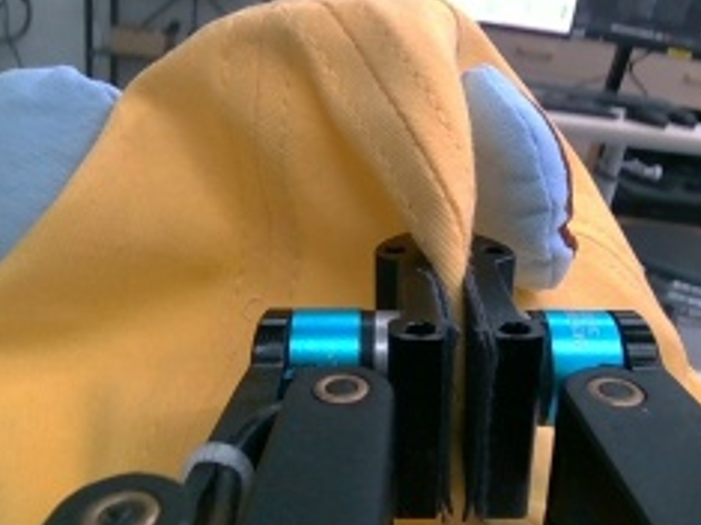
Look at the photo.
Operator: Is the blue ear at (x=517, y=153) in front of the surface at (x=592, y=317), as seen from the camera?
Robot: No.
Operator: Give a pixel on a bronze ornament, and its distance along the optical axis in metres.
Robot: I don't see the bronze ornament anywhere in the frame.
